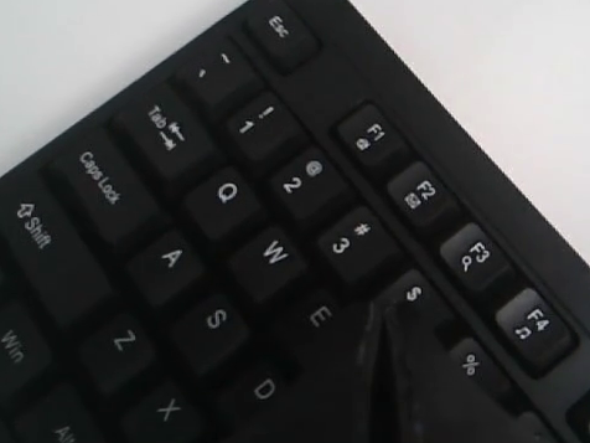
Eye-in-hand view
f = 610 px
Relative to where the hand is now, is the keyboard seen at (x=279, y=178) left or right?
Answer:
left
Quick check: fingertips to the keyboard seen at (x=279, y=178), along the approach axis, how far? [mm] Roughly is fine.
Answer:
38
